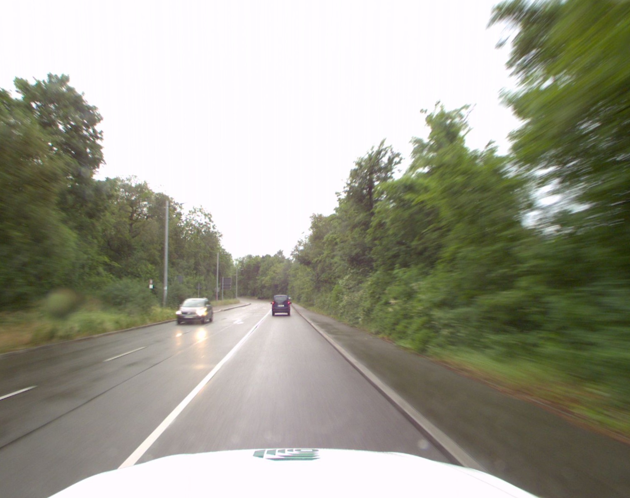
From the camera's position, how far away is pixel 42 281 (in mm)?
12558

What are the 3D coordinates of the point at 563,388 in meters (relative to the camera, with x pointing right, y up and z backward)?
(3.44, -1.94, -5.77)

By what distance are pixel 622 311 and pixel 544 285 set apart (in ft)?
9.36

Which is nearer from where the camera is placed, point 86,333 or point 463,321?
point 463,321

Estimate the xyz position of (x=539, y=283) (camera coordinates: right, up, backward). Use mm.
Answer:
(4531, -743, -8643)

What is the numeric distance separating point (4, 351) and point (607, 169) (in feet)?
47.5

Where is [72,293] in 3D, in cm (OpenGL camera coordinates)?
(-1845, -330, -2870)

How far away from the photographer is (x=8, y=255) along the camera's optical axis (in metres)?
12.0

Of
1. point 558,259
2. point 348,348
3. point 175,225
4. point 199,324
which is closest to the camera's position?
point 558,259

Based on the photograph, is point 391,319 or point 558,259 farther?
point 391,319

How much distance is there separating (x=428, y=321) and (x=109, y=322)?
13866 mm

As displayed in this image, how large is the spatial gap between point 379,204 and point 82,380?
13.5 metres

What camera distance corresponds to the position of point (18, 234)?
10.8 meters

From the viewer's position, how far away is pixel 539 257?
7.57 metres

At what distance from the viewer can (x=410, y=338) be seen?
11.7 metres

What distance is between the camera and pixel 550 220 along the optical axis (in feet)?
28.1

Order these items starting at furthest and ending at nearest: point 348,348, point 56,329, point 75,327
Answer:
point 75,327 → point 56,329 → point 348,348

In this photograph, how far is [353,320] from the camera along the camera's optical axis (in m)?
20.1

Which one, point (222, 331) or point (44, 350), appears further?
point (222, 331)

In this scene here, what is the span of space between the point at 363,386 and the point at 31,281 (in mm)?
11784

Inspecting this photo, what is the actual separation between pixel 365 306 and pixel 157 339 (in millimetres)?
8697

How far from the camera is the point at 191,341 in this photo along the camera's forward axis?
13688 millimetres

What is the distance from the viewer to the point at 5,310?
11.2 meters
